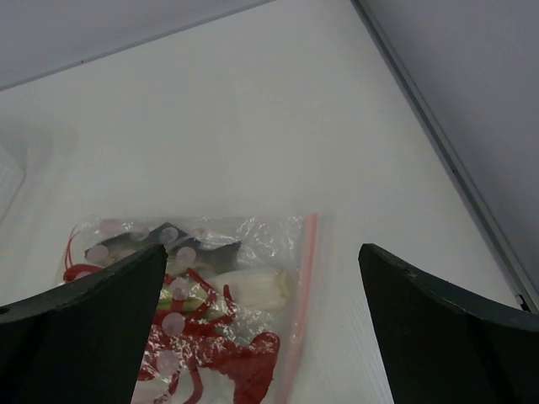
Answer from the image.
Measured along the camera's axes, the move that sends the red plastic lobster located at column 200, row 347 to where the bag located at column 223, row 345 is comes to 2.5 cm right, 0.3 cm up and 0.2 cm back.
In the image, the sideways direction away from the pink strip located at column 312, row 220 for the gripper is left.
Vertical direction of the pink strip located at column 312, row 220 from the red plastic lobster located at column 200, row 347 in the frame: up
